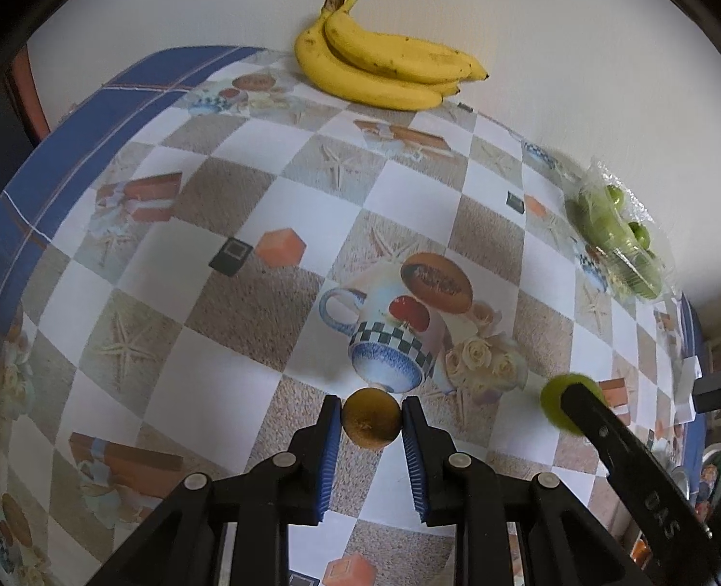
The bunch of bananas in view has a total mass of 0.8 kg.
distance from the small round brown fruit at (371, 419) to pixel (444, 163)? Use centimetres. Roughly is fine. 23
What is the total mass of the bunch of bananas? 0.8 kg
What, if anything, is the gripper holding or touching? The gripper is holding a small, round, brownish object between its two jaws.
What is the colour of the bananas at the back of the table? Yellow with small dark marks
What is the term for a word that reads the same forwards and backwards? Such a word is called a palindrome.
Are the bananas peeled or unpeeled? Unpeeled
